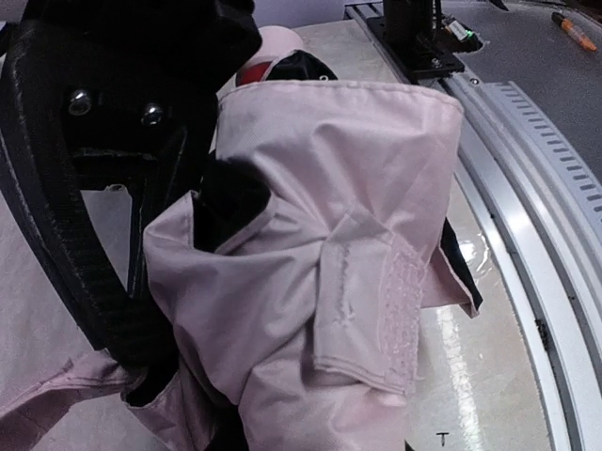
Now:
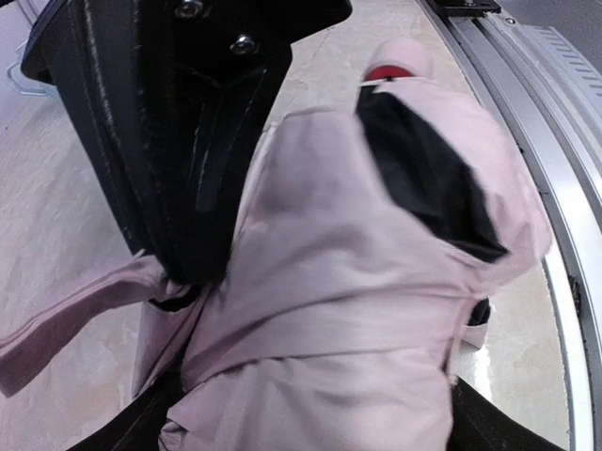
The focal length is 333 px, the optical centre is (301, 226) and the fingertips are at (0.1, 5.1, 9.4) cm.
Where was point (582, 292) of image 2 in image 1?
[547, 330]
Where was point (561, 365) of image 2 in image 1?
[535, 389]
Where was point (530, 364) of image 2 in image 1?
[513, 392]
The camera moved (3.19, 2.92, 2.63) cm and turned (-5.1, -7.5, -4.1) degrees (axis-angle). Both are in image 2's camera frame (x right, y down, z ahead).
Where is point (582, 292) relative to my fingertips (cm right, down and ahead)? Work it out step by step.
Same point in image 1: (547, 330)
Lens distortion: too large to triangulate
Depth by eye ≈ 10.4 cm
Right of the camera ≈ 12.0 cm
Down from the camera ≈ 2.8 cm
Offset = (right, down, depth) − fingertips = (12.0, 2.8, 10.4) − (0.1, 5.1, 9.4) = (11.9, -2.3, 1.0) cm
Would closing now pinch that exact spot? no
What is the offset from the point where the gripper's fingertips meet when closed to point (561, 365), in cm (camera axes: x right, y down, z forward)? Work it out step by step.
Same point in image 1: (535, 389)
Lens distortion: too large to triangulate
Depth by eye ≈ 9.2 cm
Right of the camera ≈ 10.0 cm
Down from the camera ≈ 5.3 cm
Offset = (right, down, depth) − fingertips = (10.0, 5.3, 9.2) − (0.1, 5.1, 9.4) = (9.9, 0.2, -0.2) cm
Would closing now pinch that exact spot? no
